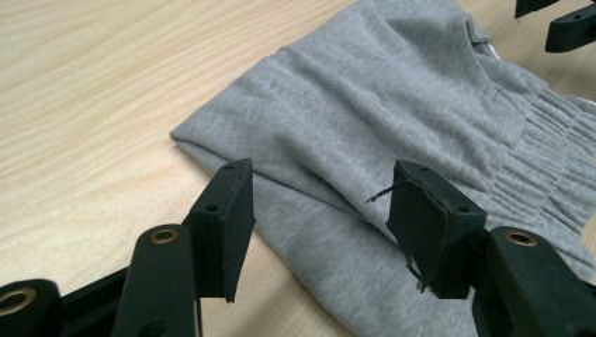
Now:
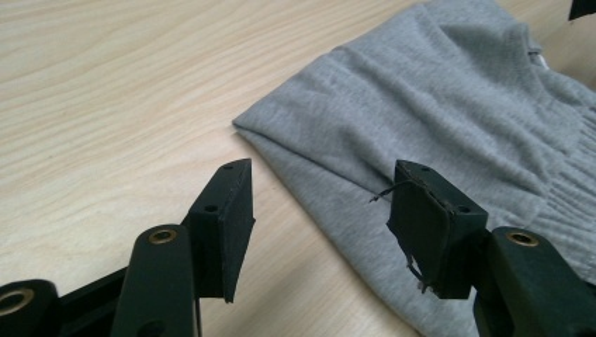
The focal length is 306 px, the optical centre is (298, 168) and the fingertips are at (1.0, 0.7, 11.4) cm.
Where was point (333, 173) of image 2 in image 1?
[274, 182]
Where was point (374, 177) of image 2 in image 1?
[317, 183]
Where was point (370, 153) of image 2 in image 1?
[308, 159]
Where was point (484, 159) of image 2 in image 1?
[427, 157]
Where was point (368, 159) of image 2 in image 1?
[308, 165]
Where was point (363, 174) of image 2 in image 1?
[305, 181]
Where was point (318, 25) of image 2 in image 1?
[264, 26]
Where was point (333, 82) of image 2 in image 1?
[273, 85]
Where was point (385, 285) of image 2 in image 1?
[331, 297]
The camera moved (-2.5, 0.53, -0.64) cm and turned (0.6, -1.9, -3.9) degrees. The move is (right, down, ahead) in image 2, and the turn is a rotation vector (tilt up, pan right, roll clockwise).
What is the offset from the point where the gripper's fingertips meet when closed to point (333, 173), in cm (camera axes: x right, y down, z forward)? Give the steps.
In image 1: (274, 182)
Lens distortion: small
Without the rotation = (274, 182) rotated by (-0.6, 1.9, 3.9) degrees = (283, 184)
Shift in x = 283 - 333 = -50 px
Pixels from centre = 283 - 298 = -15 px
Depth = (focal length · move right - pixels from centre · move ahead) / shift = (306 · (-2.5) - (-15) · (-0.64)) / (-50) = (-765 - 9.6) / (-50) = -774.6 / (-50) = 15.5 cm
Right of the camera = (x - centre x) · depth / focal length = (333 - 298) · 15.5 / 306 = 1.8 cm
Down from the camera = (y - centre y) · depth / focal length = (173 - 168) · 15.5 / 306 = 0.3 cm
Offset = (right, down, depth) - fingertips = (1.8, 0.3, 15.5) - (1.0, 0.7, 11.4) = (0.8, -0.4, 4.1) cm
Between the fingers? no
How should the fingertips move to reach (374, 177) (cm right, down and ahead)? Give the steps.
In image 1: (317, 183)
Lens distortion: small
Without the rotation = (317, 183) rotated by (-0.6, 1.9, 3.9) degrees = (326, 188)
Shift in x = 326 - 374 = -48 px
Pixels from centre = 326 - 298 = 28 px
Depth = (focal length · move right - pixels from centre · move ahead) / shift = (306 · (-2.5) - 28 · (-0.64)) / (-48) = (-765 - (-17.92)) / (-48) = -747.08 / (-48) = 15.6 cm
Right of the camera = (x - centre x) · depth / focal length = (374 - 298) · 15.6 / 306 = 3.9 cm
Down from the camera = (y - centre y) · depth / focal length = (177 - 168) · 15.6 / 306 = 0.5 cm
Offset = (right, down, depth) - fingertips = (3.9, 0.5, 15.6) - (1.0, 0.7, 11.4) = (2.9, -0.2, 4.2) cm
Between the fingers? no
